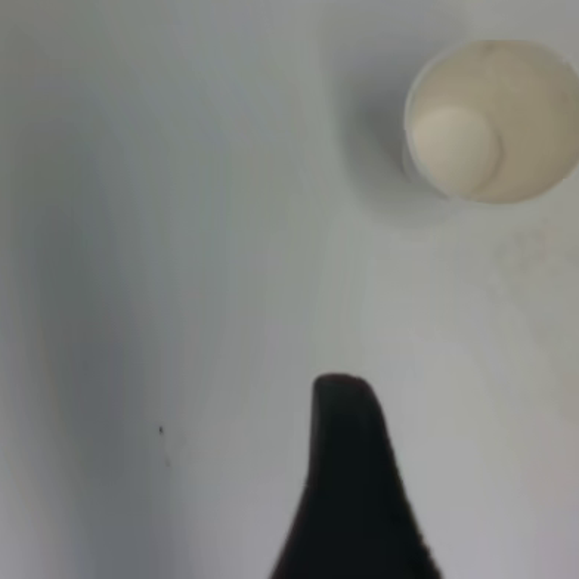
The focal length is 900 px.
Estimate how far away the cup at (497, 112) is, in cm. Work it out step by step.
True size: about 9.3 cm
Edges: (497, 40), (497, 203)
Size in the image = 203 - 40 = 163 px
Distance = focal length * true size / size in the image = 900 * 9.3 / 163 = 51.3 cm
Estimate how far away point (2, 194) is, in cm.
58.2
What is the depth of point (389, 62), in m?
0.566
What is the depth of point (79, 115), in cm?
58.1
